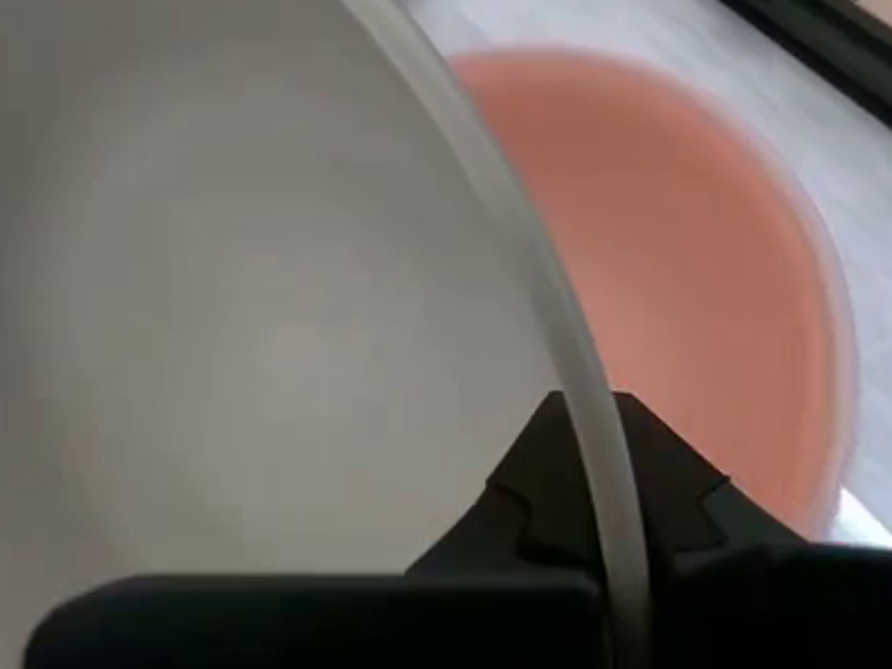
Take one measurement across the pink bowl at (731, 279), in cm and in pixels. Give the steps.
Real size ≈ 15.6 cm
Opposite edges: (589, 53), (825, 520)
Size in the image = √((825 - 589)² + (520 - 53)²) = 523 px
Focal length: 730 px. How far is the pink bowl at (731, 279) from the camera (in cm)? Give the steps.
Depth = focal length · real size / size in the image = 730 · 15.6 / 523 = 21.8 cm
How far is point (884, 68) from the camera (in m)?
0.298
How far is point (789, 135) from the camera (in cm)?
31.9
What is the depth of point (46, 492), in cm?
15.6
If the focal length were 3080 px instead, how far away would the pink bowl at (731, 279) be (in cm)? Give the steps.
Depth = focal length · real size / size in the image = 3080 · 15.6 / 523 = 91.9 cm
